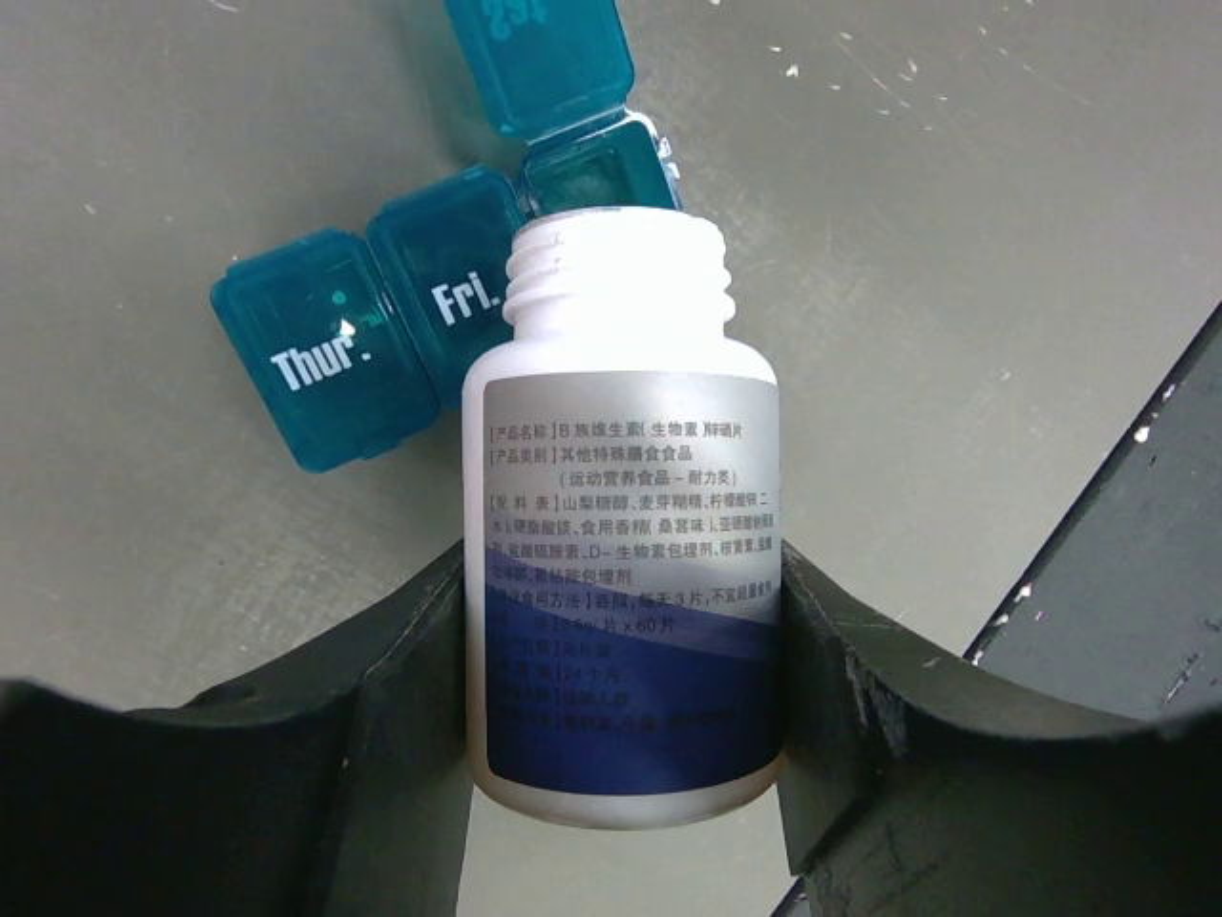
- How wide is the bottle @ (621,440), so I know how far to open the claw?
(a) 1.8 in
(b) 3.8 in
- (a) 1.8 in
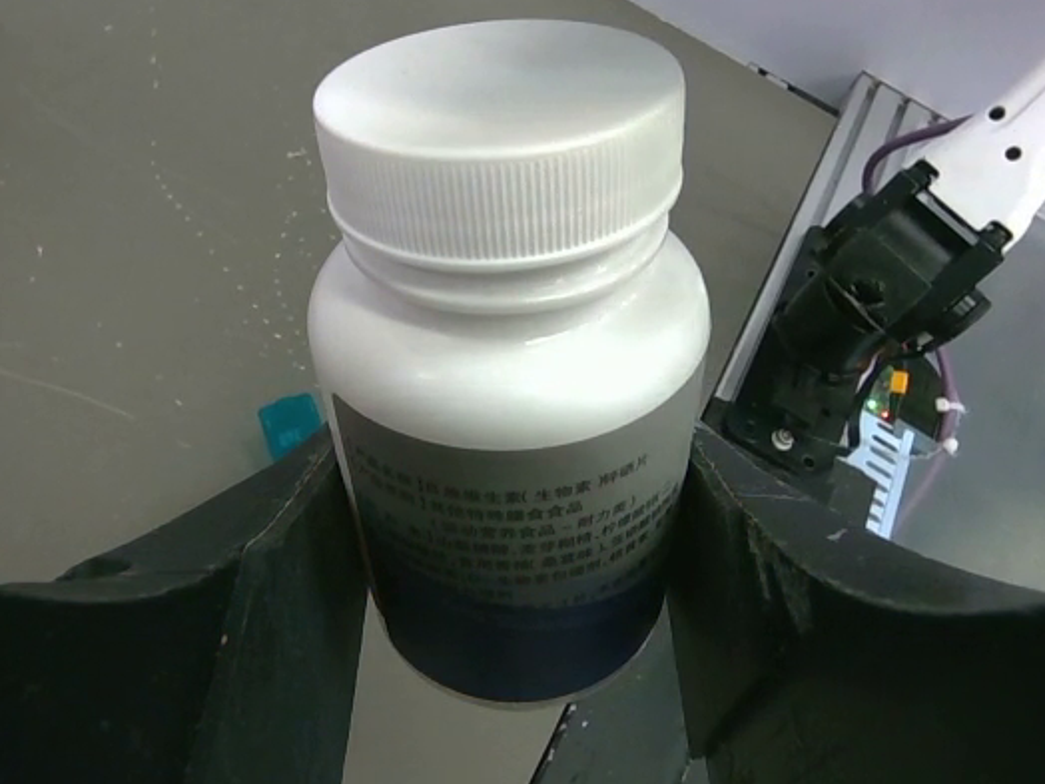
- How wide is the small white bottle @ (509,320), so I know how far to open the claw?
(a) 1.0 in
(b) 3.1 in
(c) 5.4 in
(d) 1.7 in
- (d) 1.7 in
